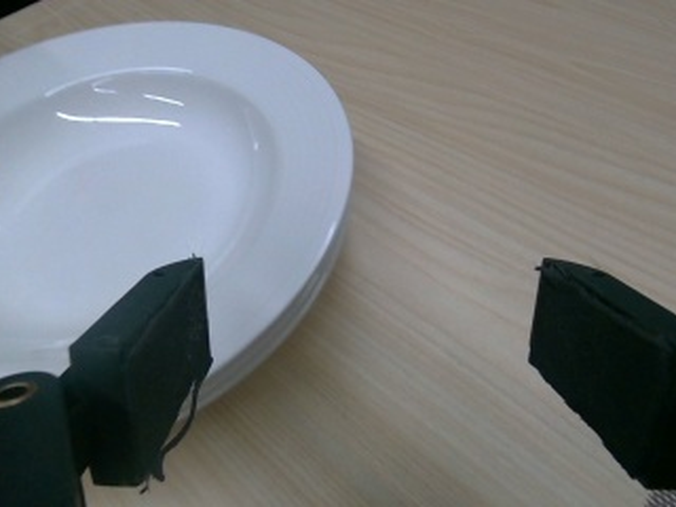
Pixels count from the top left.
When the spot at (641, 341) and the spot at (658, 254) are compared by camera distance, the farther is the spot at (658, 254).
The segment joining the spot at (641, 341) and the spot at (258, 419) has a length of 136 millimeters.
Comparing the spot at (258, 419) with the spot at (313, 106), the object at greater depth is the spot at (313, 106).
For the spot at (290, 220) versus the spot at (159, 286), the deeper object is the spot at (290, 220).
